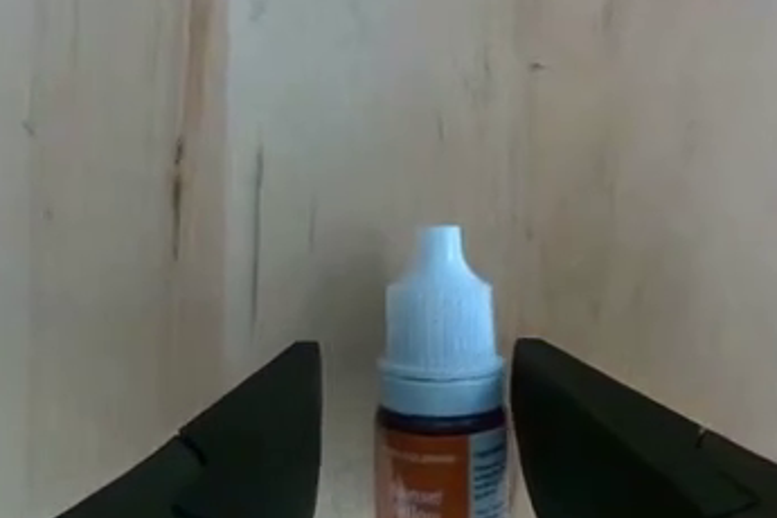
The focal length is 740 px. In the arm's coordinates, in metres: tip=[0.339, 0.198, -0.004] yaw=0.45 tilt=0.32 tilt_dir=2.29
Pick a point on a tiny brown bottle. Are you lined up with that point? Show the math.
Tiny brown bottle: pixel (440, 444)
Where the gripper would land: (434, 380)
Error right in the picture ≈ 0.001 m
Error up in the picture ≈ -0.006 m
Picture right, in the arm's axes = (cos(yaw), sin(yaw)) = (cos(0.45), sin(0.45)) = (0.900, 0.435)
Picture up, in the arm's axes = (-sin(yaw), cos(yaw)) = (-0.435, 0.900)
Move = error right × picture right + error up × picture up = 0.001 × (0.900, 0.435) + (-0.006) × (-0.435, 0.900) = (0.004, -0.005) m
New position = tip + move = (0.339, 0.198) + (0.004, -0.005) = (0.343, 0.193) m
Distance to move = √(0.004² + (-0.005)²) = 0.006 m
Lined up (within 0.02 m)? 0.006 < 0.02, so yes
